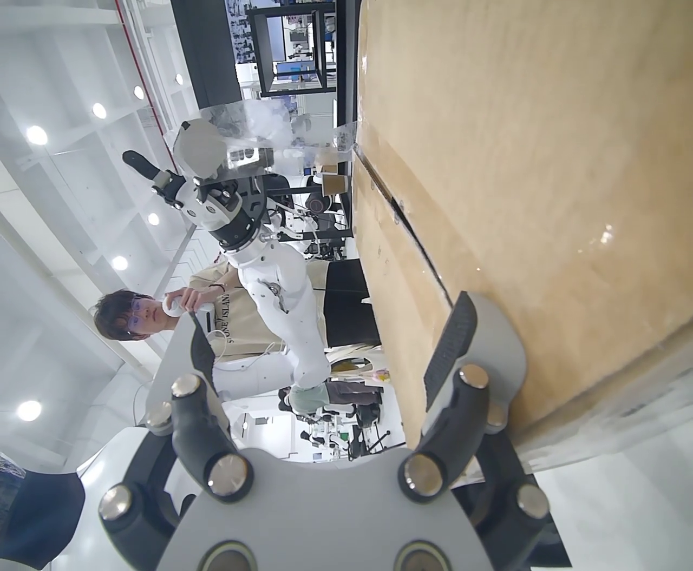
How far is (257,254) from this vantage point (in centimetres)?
37.8

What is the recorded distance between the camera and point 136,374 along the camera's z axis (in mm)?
4031

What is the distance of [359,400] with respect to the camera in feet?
7.310

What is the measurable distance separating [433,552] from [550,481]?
321 mm

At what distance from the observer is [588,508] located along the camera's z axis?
0.202m

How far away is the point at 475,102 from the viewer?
0.089 meters

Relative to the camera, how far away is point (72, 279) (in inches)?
128.72

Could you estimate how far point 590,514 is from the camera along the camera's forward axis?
0.199 metres

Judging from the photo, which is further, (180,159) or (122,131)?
(122,131)

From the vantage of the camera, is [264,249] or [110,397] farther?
[110,397]

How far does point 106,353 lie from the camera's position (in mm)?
4026

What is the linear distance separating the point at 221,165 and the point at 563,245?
305 millimetres

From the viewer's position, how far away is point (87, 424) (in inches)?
137.63

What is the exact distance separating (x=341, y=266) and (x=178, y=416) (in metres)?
0.883

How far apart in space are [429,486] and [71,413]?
538.6 cm

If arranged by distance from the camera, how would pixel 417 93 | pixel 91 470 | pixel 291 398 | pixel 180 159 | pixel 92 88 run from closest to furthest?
pixel 417 93
pixel 180 159
pixel 91 470
pixel 291 398
pixel 92 88

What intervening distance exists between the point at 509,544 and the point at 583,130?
0.092 m

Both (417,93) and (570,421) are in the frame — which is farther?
(417,93)

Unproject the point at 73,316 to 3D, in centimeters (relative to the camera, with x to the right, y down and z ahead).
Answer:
(-375.5, 42.7, 354.0)

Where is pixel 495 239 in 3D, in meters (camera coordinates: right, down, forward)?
(0.052, -0.015, 0.085)

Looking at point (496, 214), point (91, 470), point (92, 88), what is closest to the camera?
point (496, 214)

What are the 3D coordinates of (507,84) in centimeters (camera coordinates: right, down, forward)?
(5.0, -6.0, 7.2)

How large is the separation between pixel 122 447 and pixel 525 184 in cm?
58.2
